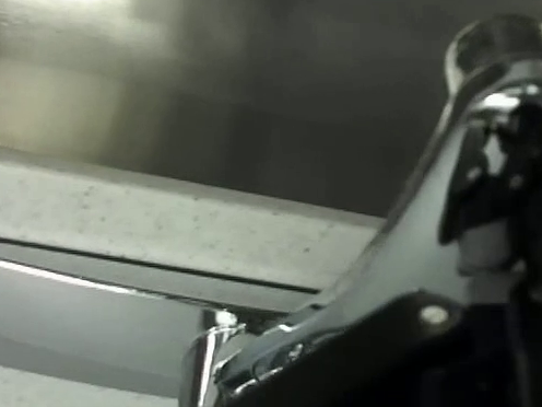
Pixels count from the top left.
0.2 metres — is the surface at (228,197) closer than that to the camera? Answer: no
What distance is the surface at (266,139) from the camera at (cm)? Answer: 42.4 centimetres
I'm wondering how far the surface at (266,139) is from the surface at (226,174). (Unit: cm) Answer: 7.3 centimetres
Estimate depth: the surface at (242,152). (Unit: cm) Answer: 40.7 centimetres
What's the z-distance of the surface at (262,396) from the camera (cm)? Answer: 10.5 centimetres
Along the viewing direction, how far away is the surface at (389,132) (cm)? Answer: 44.7 centimetres
